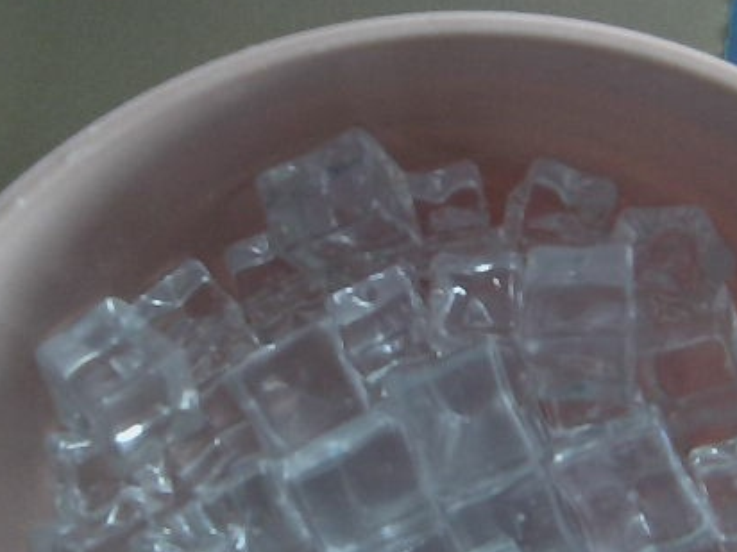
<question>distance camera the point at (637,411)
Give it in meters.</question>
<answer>0.16 m</answer>
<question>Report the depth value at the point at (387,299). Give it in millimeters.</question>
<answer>163 mm</answer>
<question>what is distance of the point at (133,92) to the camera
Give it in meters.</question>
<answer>0.22 m</answer>
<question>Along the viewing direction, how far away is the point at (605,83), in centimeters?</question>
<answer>13 cm</answer>
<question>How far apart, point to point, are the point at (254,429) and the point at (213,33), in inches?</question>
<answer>5 in</answer>
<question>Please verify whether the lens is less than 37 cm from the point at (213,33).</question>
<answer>yes</answer>
